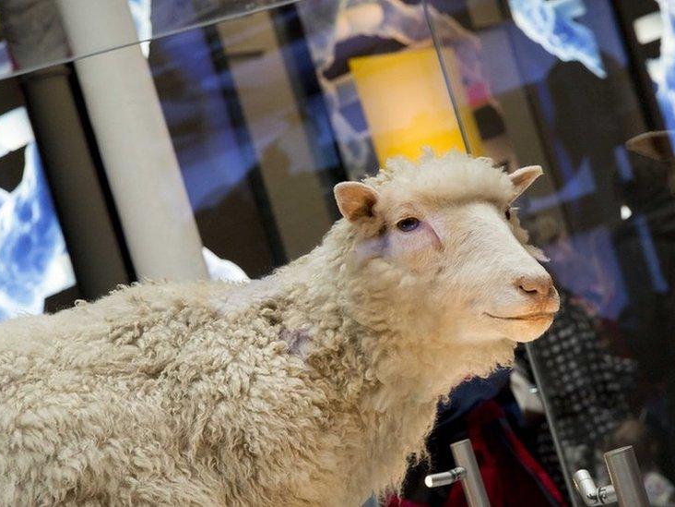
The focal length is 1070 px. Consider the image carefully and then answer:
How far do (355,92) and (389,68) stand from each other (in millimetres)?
93

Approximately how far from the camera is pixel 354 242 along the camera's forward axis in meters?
1.58

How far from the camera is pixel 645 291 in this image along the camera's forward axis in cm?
225

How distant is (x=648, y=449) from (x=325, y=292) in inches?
38.9

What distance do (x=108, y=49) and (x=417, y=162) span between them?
624 mm

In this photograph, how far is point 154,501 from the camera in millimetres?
1374

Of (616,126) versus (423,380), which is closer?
(423,380)

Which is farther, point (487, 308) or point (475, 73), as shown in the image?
point (475, 73)

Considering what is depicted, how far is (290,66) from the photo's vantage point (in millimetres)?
2283

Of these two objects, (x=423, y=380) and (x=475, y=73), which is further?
(x=475, y=73)

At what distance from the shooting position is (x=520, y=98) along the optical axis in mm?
2315

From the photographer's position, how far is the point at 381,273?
1541 mm

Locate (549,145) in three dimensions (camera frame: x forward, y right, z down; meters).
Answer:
(2.30, 0.45, -0.23)

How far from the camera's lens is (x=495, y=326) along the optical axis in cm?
146

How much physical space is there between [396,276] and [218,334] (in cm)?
27

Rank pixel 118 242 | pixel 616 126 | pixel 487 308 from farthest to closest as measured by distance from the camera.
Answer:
pixel 616 126 → pixel 118 242 → pixel 487 308

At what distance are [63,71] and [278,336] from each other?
0.70 meters

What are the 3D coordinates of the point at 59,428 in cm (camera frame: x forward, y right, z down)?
(139, -36, 23)

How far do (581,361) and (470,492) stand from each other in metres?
0.51

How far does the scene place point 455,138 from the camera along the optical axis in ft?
7.23

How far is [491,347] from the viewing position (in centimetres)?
156

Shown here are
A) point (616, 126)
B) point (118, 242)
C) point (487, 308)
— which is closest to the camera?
point (487, 308)

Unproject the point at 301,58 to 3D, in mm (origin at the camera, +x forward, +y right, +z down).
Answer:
(2295, -76, -416)
